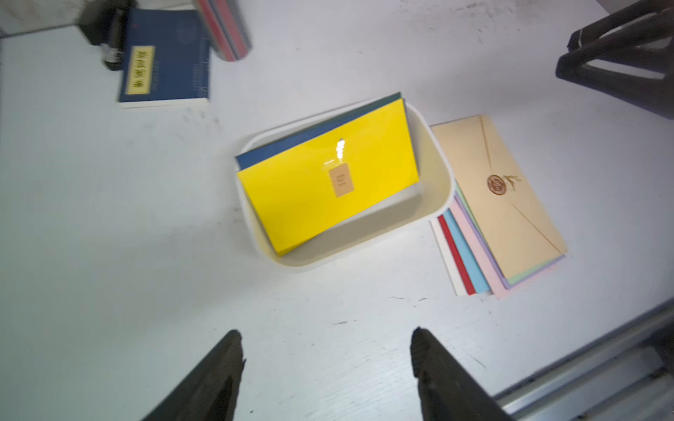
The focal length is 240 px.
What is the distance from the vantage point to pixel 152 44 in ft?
1.255

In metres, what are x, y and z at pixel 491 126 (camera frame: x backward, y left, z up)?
(-0.381, -0.256, 0.123)

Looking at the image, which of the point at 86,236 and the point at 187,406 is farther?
the point at 86,236

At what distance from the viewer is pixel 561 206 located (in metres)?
0.348

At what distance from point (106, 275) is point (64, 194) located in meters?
0.128

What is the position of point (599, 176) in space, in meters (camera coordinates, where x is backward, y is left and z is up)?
(-0.366, -0.414, 0.045)

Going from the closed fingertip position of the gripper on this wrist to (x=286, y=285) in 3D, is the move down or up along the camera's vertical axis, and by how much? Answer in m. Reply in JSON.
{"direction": "down", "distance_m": 0.040}

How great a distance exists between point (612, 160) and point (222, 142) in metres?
0.611

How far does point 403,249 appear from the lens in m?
0.314

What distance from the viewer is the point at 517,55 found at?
0.433 metres

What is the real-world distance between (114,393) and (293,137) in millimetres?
324

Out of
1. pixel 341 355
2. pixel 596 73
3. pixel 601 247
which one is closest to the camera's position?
pixel 596 73

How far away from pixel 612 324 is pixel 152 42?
76.7 centimetres

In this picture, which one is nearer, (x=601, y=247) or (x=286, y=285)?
(x=286, y=285)

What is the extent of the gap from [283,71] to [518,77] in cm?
41.1

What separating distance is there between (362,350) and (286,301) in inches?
4.13

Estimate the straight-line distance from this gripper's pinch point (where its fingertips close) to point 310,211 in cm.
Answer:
19.9

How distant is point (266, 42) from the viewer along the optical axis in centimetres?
40.9

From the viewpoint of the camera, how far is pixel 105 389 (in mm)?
255

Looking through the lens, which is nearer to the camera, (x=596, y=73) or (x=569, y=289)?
(x=596, y=73)

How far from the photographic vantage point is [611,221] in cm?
34.6

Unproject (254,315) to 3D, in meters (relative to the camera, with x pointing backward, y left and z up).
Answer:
(-0.283, 0.095, -0.121)

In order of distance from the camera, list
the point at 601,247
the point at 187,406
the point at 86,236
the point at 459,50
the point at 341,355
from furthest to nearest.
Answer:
the point at 459,50
the point at 601,247
the point at 86,236
the point at 341,355
the point at 187,406

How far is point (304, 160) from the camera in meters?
0.267

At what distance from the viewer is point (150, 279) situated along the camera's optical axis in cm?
28.9

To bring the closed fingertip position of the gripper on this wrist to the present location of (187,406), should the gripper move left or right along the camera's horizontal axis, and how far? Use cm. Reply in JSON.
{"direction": "left", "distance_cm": 3.7}

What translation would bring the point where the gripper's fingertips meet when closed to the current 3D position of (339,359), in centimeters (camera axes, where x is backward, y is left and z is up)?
(-17.9, -0.7, -11.5)
